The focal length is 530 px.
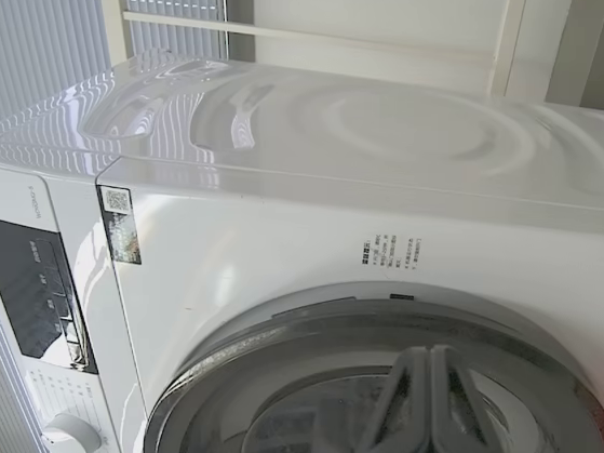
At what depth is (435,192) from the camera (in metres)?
0.433

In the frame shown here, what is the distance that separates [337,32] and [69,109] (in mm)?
720

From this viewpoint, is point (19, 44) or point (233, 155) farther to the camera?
point (19, 44)

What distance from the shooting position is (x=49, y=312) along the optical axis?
1.689 ft

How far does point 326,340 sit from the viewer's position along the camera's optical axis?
421 millimetres

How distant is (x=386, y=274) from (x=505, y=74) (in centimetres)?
84.5

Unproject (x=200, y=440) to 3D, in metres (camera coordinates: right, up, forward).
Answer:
(-0.095, -0.200, 0.508)

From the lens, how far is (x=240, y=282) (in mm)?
461

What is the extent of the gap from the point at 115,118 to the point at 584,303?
46.4cm

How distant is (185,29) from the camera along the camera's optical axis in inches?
48.08

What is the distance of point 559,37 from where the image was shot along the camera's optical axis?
1069mm

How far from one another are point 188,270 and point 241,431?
0.169m

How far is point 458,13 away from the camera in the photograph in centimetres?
109.1

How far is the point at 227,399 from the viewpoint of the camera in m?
0.482

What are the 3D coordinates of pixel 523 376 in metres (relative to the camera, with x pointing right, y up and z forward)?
(0.179, -0.123, 0.404)

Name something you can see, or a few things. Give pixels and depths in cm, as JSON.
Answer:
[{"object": "door", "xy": [209, 429], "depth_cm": 50.1}]

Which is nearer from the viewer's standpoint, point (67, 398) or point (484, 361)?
point (484, 361)
